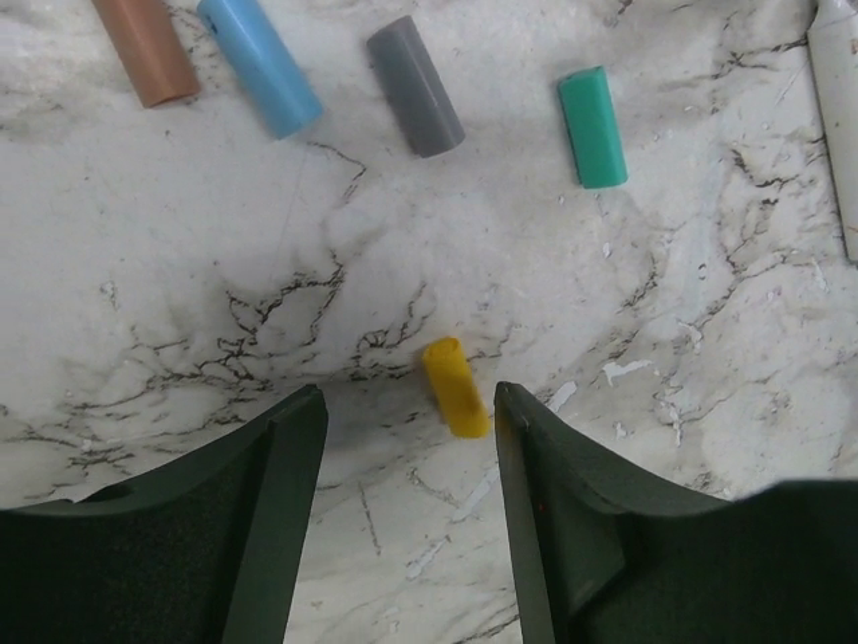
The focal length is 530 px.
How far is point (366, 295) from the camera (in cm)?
14.6
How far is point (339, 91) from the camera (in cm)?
12.6
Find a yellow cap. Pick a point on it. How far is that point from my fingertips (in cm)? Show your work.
Where the fingertips would meet: pixel (408, 394), depth ≈ 14.9 cm
Yellow cap: pixel (448, 369), depth ≈ 15.6 cm
Forward = object depth - fingertip depth = 15.6 - 14.9 = 0.7 cm
Right of the fingertips ≈ 1.2 cm
Down from the fingertips ≈ -0.6 cm
Total distance = √(forward² + right² + down²) = √(0.7² + 1.2² + (-0.6)²) = 1.5 cm
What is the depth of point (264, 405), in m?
0.149
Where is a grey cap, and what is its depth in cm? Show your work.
Pixel: (418, 99)
Edge pixels: (389, 100), (439, 77)
Size in pixels = √((439 - 389)² + (100 - 77)²) = 55 px
Physical size ≈ 1.3 cm
Distance = focal length × physical size / size in pixels = 530 × 1.3 / 55 = 12.5 cm
